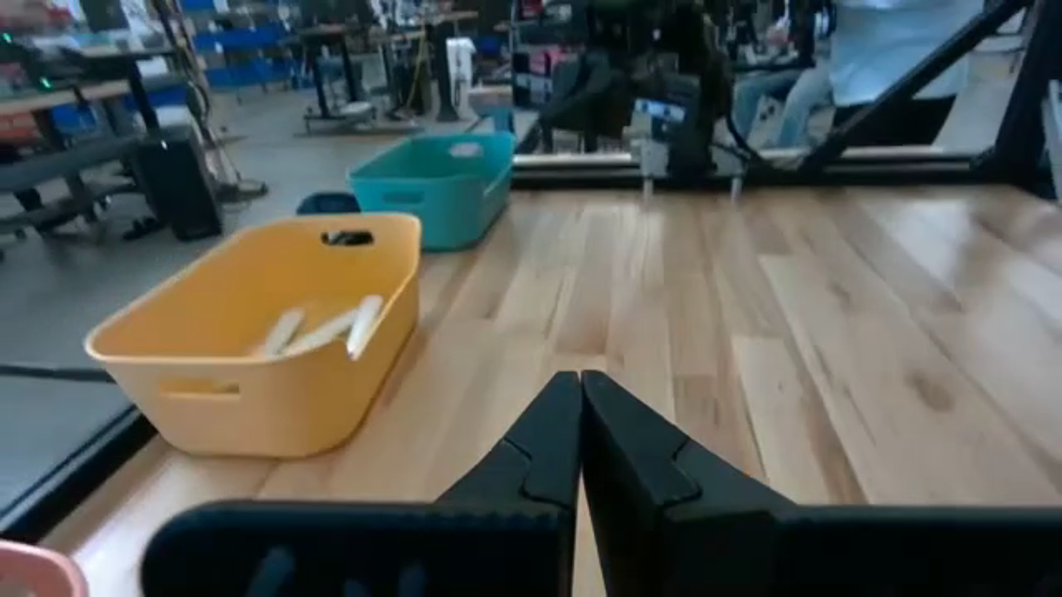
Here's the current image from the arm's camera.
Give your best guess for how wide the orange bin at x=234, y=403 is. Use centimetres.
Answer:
19.3 cm.
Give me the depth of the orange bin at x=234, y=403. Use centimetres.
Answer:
26.8 cm.
